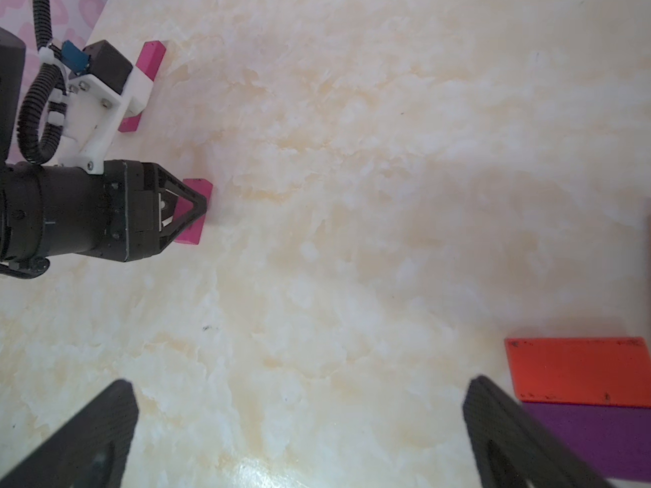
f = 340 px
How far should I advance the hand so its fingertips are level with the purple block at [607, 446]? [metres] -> 0.036 metres.
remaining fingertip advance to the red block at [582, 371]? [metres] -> 0.060 metres.
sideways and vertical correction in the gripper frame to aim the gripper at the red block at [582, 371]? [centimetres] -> Right by 15.0 centimetres, then down by 6.3 centimetres.
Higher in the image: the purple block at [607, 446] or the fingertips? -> The fingertips.
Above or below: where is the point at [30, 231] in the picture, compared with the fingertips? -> Above.
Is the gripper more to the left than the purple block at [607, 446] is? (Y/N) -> Y.
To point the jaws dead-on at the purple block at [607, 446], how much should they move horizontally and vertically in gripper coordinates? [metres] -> Right by 0.152 metres, then down by 0.083 metres.
